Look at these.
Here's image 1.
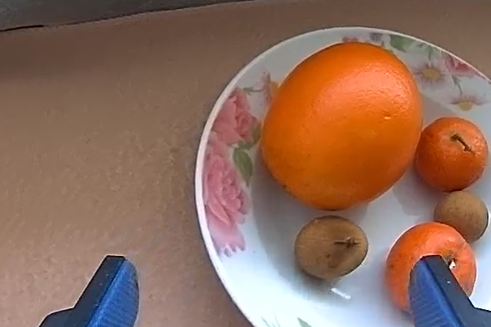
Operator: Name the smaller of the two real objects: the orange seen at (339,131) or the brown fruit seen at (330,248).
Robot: brown fruit
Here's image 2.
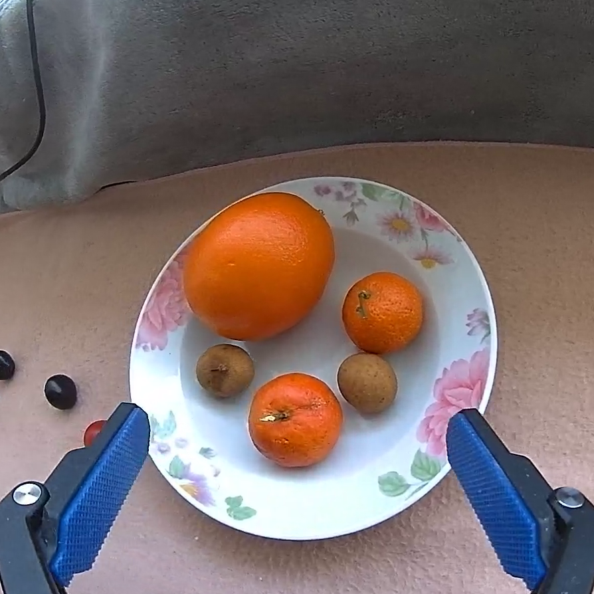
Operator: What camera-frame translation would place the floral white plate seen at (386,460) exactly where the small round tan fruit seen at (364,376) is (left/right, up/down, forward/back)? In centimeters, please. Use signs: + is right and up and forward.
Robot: -1, 3, 1
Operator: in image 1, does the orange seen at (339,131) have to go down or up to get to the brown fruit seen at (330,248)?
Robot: down
